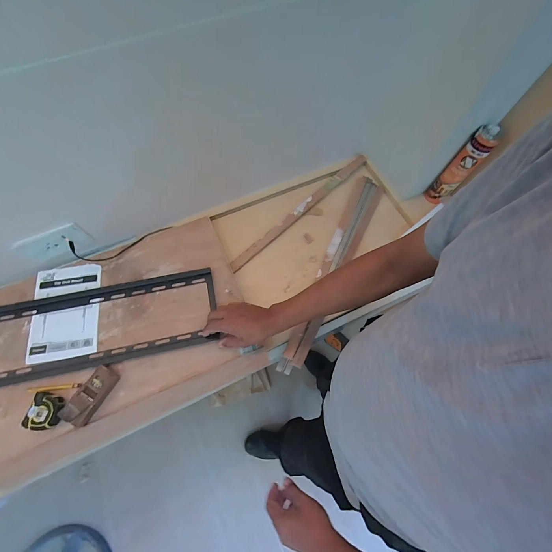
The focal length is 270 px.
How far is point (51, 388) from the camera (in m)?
0.528
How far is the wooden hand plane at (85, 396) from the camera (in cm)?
52.1
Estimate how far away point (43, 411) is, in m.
0.499
